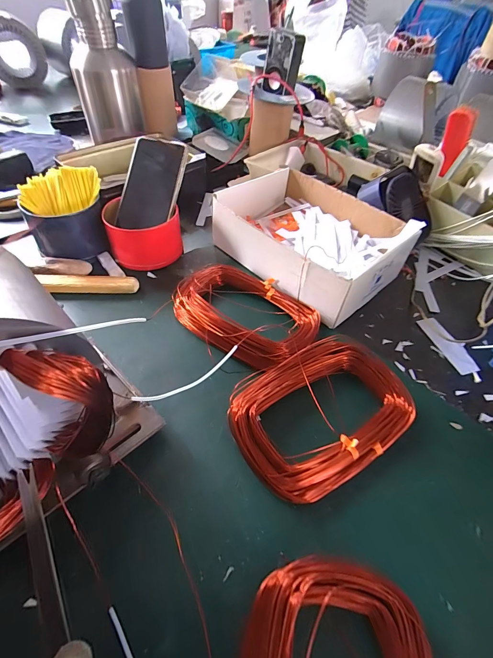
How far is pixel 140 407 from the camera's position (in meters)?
0.289

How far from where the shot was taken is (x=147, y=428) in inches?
10.96

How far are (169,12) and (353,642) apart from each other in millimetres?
1205

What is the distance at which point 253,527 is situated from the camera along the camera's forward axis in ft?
0.851

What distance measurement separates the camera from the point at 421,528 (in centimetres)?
27.1

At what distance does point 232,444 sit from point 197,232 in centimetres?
37.3

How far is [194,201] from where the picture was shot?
1.957 feet

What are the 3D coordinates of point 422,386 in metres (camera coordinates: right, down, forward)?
(0.202, 0.066, 0.364)

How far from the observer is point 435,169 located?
1.591ft

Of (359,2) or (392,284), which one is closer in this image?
(392,284)

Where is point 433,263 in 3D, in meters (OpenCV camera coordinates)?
(0.309, -0.109, 0.525)

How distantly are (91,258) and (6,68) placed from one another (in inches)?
38.49

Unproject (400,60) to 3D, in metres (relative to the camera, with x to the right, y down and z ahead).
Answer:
(0.477, -0.831, 0.982)

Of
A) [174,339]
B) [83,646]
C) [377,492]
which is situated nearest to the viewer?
[83,646]

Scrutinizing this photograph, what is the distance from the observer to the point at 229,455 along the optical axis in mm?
297

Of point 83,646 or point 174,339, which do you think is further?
point 174,339

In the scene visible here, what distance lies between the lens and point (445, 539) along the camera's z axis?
266 millimetres

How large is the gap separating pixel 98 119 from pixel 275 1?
1485 mm

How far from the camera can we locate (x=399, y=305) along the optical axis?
0.452m

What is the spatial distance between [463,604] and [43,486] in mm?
314

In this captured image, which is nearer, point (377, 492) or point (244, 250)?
point (377, 492)

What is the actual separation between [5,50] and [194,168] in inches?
45.08

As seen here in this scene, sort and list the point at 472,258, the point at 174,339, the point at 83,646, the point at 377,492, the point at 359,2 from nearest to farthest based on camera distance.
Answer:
the point at 83,646 → the point at 377,492 → the point at 174,339 → the point at 472,258 → the point at 359,2
